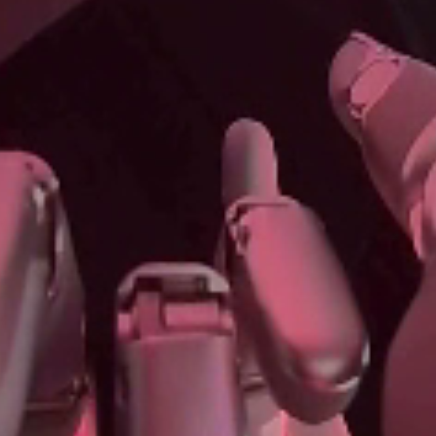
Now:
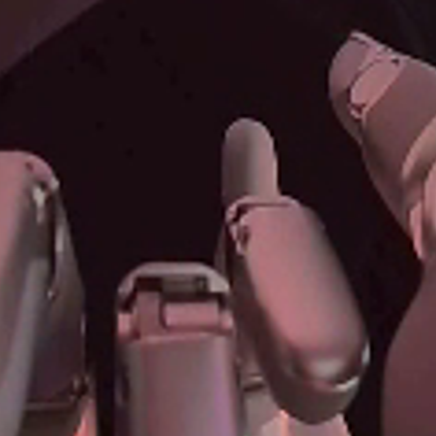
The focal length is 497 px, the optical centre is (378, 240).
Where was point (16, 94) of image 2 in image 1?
[13, 85]
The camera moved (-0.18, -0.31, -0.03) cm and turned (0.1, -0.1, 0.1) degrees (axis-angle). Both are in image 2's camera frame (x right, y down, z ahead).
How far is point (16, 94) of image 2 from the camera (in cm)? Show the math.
Same point in image 1: (13, 85)
Lens distortion: too large to triangulate
Estimated depth ≈ 24.7 cm
